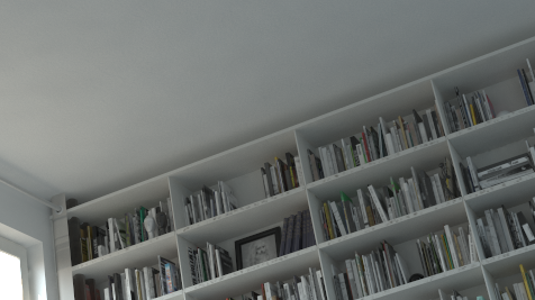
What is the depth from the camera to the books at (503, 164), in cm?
541.3
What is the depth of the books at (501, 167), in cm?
539.8
